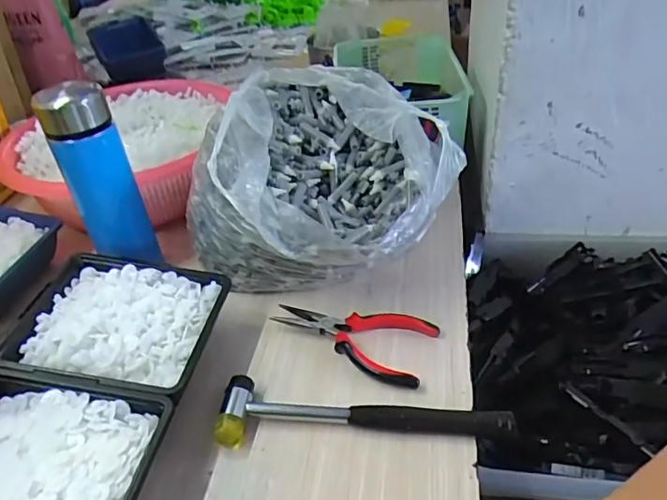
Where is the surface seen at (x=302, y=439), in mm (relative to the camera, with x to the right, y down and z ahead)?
(-26, 156, 433)

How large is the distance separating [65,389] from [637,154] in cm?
66.0

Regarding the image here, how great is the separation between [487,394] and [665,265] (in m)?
0.28

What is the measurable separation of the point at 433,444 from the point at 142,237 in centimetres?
36.5

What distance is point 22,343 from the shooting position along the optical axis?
1.476 feet

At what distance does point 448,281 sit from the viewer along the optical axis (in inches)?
22.80

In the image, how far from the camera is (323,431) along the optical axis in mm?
435

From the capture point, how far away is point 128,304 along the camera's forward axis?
482 millimetres

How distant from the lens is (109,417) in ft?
1.31

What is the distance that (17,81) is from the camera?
0.95 metres

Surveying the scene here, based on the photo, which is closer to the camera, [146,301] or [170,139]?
[146,301]

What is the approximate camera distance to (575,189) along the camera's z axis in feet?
2.25

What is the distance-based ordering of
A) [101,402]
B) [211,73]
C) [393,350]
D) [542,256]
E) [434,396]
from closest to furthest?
[101,402] → [434,396] → [393,350] → [542,256] → [211,73]

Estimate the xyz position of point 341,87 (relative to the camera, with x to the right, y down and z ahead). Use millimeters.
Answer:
(9, -182, 591)

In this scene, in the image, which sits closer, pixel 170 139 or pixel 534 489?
pixel 534 489

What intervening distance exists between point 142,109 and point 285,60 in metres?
0.58

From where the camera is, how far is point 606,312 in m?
0.60

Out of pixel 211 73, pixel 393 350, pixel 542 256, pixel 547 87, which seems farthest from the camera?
pixel 211 73

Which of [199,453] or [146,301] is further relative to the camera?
[146,301]

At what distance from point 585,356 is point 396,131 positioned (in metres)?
0.32

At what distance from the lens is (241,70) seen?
4.098ft

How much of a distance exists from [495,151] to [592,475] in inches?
15.03

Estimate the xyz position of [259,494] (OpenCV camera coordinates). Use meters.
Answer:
(-0.056, 0.187, 0.402)
